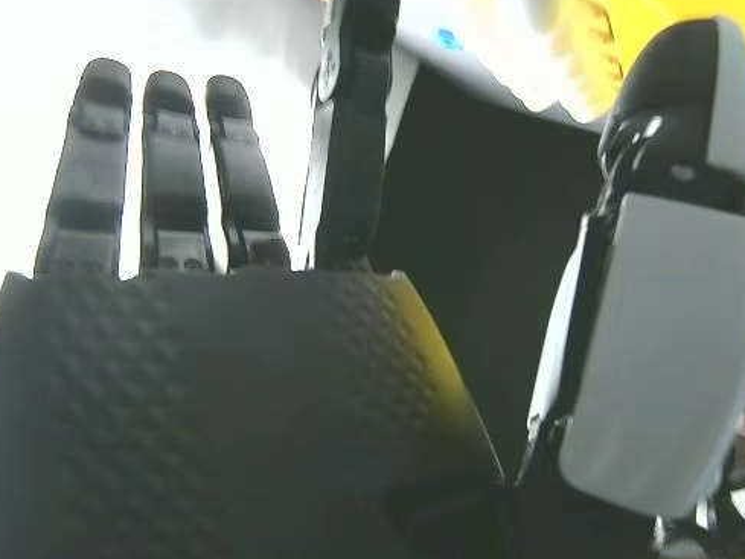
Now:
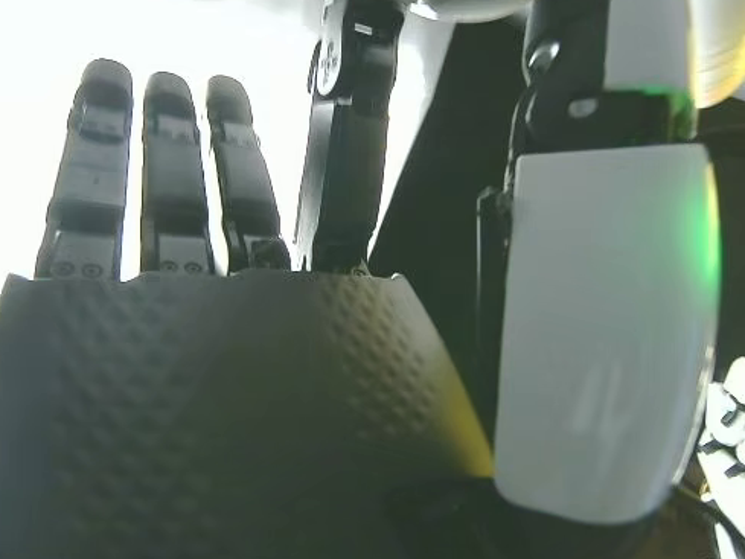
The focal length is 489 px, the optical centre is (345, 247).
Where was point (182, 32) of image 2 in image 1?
[185, 64]
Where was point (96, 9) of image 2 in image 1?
[122, 37]
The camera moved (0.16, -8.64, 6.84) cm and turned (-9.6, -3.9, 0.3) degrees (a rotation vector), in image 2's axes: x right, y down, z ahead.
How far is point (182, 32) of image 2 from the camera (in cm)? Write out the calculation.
Same point in image 1: (185, 64)
Lens distortion: small
With the camera's turn undone = (185, 64) rotated by (9.6, 3.9, -0.3) degrees = (209, -31)
Shift in y = -31 - 32 = -63 px
Pixels from centre = -31 - 247 = -278 px
Depth = (focal length * move down - pixels from centre * move ahead) / shift = (489 * (-8.64) - (-278) * 6.84) / (-63) = (-4224.96 - (-1901.52)) / (-63) = -2323.44 / (-63) = 36.9 cm
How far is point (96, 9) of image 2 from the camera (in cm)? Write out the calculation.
Same point in image 1: (122, 37)
Lens distortion: too large to triangulate
Estimated depth ≈ 31.6 cm
